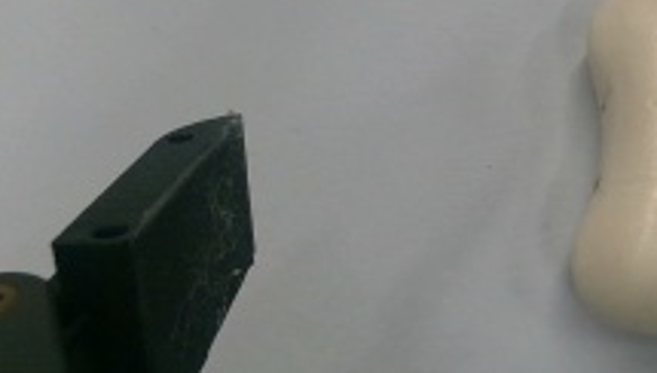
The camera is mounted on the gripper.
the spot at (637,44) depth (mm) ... 160
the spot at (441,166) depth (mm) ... 189
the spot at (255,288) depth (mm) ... 187
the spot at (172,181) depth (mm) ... 88
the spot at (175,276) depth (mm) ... 86
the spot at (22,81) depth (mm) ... 213
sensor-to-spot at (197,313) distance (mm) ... 92
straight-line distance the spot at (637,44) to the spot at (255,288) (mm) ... 121
